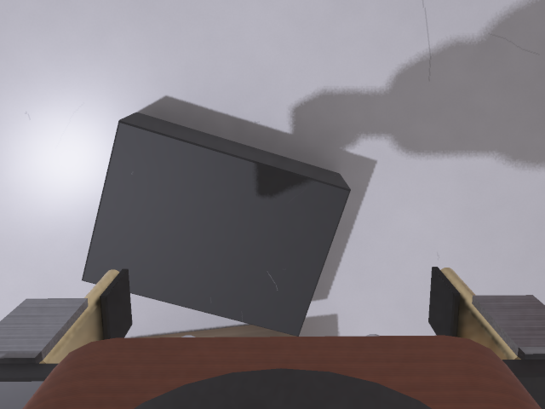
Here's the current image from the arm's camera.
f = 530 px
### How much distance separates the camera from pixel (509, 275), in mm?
It's about 293 mm away.

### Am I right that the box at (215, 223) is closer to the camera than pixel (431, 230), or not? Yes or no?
Yes

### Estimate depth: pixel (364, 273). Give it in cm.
That's 29.0 cm.

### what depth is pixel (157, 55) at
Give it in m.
Depth: 0.257 m.

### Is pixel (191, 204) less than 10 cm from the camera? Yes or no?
No

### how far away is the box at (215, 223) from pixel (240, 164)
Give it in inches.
My estimate is 1.2 in.

